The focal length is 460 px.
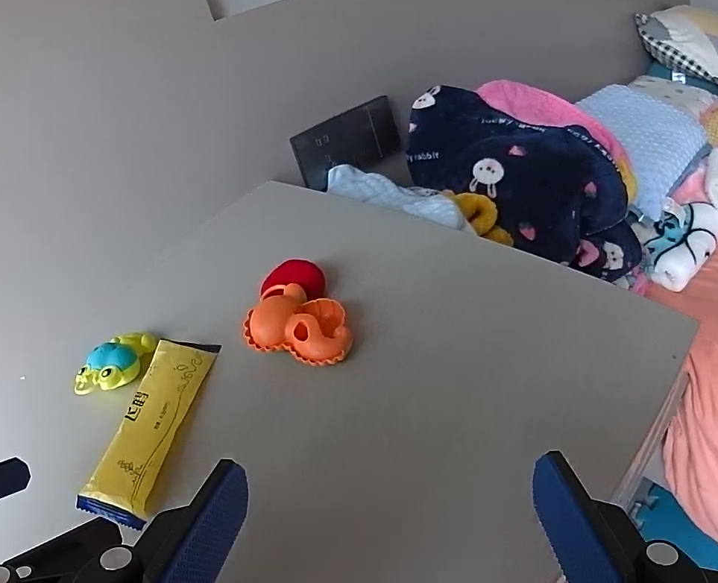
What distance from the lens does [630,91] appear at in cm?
83.4

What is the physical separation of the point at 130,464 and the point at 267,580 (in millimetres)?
110

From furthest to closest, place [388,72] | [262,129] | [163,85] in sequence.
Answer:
[388,72]
[262,129]
[163,85]

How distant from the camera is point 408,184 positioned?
0.71 meters

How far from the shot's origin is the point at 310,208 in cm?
46.5

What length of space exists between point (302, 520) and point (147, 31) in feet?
1.57

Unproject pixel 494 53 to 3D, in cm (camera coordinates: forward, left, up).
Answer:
(75.8, -24.5, 45.9)

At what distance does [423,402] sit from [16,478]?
0.775 ft

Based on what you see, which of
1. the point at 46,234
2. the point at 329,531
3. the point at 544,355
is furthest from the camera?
the point at 46,234

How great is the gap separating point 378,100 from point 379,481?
554 millimetres

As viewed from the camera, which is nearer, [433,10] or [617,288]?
[617,288]

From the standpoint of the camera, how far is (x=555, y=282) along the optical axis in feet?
0.94

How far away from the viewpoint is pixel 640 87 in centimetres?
109.9

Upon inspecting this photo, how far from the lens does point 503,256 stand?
0.32 metres

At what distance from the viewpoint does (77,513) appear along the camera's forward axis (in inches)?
9.22

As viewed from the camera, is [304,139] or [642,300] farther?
[304,139]

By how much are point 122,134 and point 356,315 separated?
1.086ft

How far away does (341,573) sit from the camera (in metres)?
0.18

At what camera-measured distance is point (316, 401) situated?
26.2 cm

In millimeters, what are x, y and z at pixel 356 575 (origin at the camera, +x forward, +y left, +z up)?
(175, 3, -125)

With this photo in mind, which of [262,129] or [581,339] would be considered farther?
[262,129]

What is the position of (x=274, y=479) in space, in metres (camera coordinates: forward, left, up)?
(0.226, 0.046, -0.099)

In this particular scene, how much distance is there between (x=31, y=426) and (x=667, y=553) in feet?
1.44
